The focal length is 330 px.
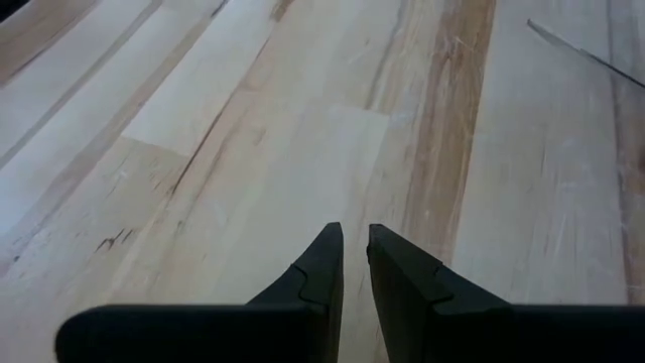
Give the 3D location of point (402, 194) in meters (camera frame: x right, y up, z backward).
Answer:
(0.036, -0.005, -0.153)

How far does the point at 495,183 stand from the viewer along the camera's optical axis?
155 millimetres

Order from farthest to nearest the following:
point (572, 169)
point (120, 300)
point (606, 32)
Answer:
point (606, 32), point (572, 169), point (120, 300)

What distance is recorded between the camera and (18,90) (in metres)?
0.192

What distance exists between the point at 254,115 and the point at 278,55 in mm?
48

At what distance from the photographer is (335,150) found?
0.544 ft

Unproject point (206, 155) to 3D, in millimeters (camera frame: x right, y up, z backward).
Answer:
(-61, 14, -166)

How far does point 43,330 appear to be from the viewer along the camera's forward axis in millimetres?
128

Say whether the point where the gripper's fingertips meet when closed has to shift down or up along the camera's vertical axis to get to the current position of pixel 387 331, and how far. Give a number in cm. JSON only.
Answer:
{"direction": "down", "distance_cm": 2.1}

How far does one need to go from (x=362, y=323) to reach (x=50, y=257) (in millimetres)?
138

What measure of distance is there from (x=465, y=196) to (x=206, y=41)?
0.181 meters

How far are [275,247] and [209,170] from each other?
0.054m

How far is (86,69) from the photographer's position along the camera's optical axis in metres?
0.200

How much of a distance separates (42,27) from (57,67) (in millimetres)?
46

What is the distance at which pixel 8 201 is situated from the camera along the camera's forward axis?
0.157 metres

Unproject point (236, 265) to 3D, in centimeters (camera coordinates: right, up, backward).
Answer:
(-3.8, -3.5, -13.9)

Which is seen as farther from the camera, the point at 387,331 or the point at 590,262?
the point at 590,262

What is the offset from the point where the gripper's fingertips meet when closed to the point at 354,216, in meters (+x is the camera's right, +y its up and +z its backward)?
(0.002, 0.003, -0.039)

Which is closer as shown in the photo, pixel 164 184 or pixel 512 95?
pixel 164 184

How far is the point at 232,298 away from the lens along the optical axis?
0.132m

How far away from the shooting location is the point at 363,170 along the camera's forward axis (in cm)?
16.0

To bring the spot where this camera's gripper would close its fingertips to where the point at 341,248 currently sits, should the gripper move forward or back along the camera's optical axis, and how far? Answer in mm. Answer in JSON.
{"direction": "back", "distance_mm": 24}

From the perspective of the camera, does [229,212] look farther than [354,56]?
No

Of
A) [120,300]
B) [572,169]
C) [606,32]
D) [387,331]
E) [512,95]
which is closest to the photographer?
[387,331]

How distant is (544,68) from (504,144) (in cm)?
6.7

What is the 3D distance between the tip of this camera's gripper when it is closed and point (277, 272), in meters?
0.046

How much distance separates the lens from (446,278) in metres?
0.068
